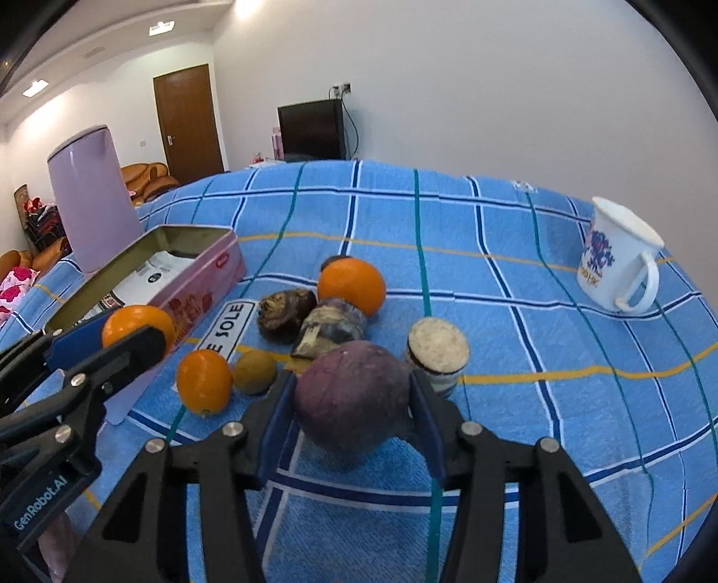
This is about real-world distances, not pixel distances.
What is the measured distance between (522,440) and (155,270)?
388 mm

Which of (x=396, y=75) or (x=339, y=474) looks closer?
(x=339, y=474)

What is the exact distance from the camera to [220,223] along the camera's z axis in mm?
332

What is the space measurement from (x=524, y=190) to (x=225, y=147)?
4487mm

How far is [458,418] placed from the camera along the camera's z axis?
82mm

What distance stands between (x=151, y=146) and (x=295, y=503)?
4.598 meters

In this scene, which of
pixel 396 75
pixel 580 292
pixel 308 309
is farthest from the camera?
pixel 396 75

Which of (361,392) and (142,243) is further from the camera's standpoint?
(142,243)

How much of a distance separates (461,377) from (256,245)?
251 millimetres

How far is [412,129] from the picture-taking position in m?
1.241

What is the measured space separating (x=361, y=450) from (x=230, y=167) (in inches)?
179.10

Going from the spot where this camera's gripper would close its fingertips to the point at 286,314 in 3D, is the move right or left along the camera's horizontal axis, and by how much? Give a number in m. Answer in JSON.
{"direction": "left", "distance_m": 0.043}

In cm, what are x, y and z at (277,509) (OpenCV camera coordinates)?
(-3.6, 9.8, 10.3)

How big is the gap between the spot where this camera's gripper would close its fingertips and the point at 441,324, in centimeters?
6.0

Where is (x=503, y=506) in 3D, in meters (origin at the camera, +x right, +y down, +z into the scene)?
(0.035, 0.046, 0.043)

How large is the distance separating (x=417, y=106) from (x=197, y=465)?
1580mm

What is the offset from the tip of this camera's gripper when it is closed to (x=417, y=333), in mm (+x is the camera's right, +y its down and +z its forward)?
(35, -22, 15)

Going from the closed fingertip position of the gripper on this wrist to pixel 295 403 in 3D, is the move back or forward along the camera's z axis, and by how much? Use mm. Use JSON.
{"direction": "back", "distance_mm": 27}

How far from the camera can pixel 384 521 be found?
0.099 metres

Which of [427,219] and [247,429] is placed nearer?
[247,429]

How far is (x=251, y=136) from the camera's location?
2.619 metres

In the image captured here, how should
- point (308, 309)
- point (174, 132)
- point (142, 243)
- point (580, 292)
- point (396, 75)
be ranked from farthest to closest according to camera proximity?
point (174, 132), point (396, 75), point (142, 243), point (580, 292), point (308, 309)

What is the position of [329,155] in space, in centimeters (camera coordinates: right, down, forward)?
(-14.6, -102.1, 164.9)

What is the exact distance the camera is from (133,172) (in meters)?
2.485

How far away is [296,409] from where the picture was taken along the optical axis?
4.02 inches

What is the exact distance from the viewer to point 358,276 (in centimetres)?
17.9

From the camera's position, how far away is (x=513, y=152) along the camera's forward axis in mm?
906
